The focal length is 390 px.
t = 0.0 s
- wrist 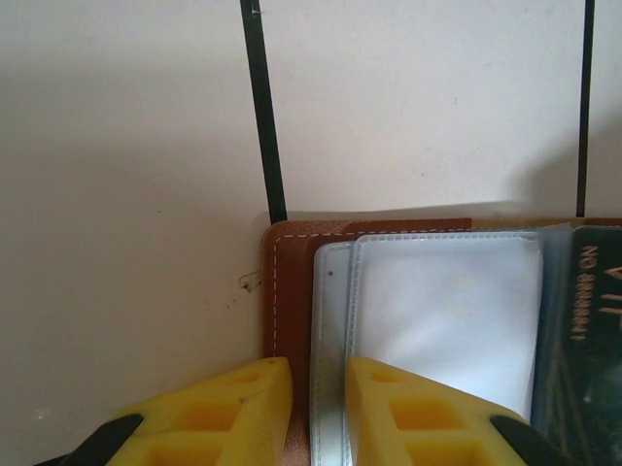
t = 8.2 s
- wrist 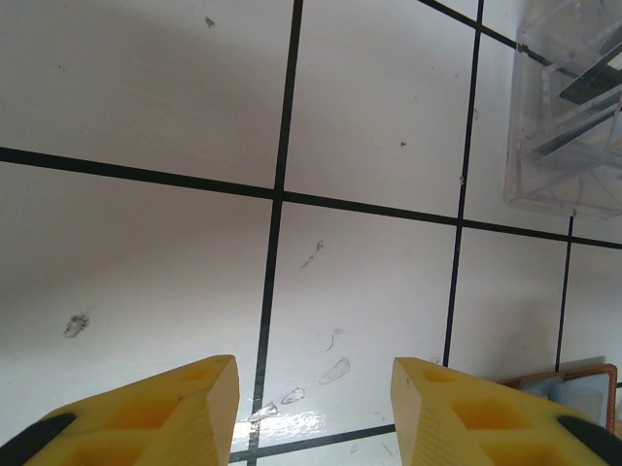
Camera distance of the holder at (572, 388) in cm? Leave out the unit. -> 23.7
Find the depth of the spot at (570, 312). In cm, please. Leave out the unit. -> 24.4
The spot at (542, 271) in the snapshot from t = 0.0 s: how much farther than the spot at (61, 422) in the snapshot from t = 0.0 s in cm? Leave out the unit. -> 2.9
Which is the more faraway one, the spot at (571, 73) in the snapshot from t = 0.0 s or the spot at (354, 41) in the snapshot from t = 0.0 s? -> spot at (571, 73) in the snapshot from t = 0.0 s
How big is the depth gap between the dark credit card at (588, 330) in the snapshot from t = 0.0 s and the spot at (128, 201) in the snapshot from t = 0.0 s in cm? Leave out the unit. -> 2.5
